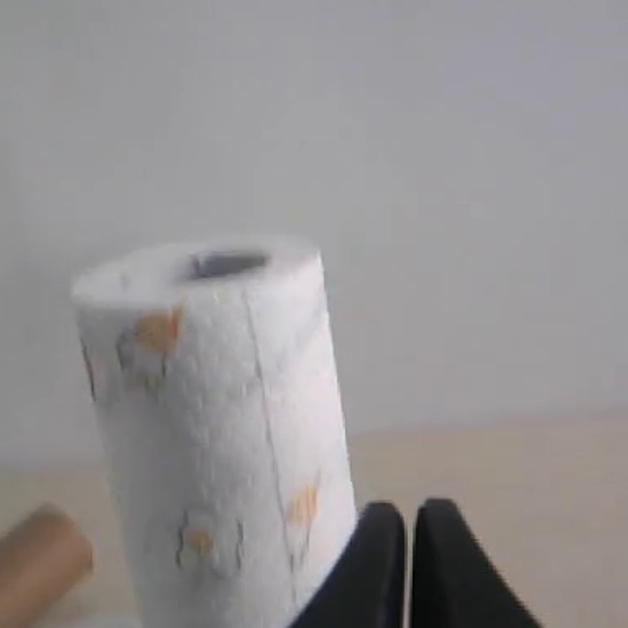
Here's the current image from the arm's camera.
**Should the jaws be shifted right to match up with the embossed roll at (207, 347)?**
no

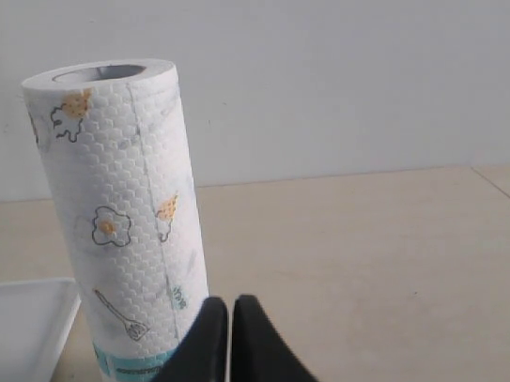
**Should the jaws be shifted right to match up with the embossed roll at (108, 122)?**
no

